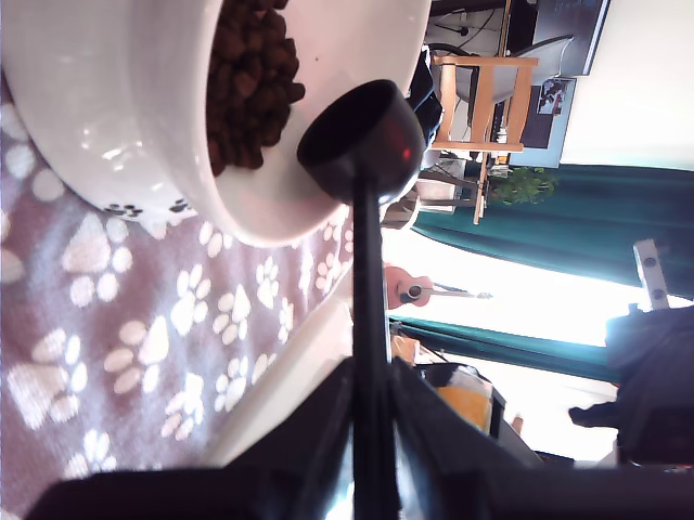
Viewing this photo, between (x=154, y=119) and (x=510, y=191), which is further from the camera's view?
(x=510, y=191)

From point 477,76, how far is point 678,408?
1.879 m

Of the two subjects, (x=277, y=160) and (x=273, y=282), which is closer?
(x=277, y=160)

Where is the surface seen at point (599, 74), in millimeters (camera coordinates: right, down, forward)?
(1441, -1132, 2906)

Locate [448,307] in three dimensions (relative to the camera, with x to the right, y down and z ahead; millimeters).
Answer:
(797, 348, 4161)

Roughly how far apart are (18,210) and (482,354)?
4045 millimetres

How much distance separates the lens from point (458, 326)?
13.394 ft

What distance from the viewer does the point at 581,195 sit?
3290mm

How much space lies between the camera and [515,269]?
3.779 m

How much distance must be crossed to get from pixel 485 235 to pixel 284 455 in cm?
368.6

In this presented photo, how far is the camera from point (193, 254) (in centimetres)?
22.1

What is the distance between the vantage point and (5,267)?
13.6 cm

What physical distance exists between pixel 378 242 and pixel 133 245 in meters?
0.095

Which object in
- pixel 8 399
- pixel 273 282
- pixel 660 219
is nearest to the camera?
pixel 8 399

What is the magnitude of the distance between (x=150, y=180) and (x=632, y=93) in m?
3.376

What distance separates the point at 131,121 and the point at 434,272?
157.69 inches

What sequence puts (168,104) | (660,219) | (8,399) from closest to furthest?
(168,104) → (8,399) → (660,219)

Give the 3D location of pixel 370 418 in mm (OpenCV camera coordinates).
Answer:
(3, 33, 108)

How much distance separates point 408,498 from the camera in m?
0.101

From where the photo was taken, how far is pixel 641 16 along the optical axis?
2.644 m

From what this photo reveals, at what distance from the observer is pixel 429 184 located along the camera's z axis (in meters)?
3.384

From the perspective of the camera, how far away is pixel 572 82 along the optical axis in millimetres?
3034

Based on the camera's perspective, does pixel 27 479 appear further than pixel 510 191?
No
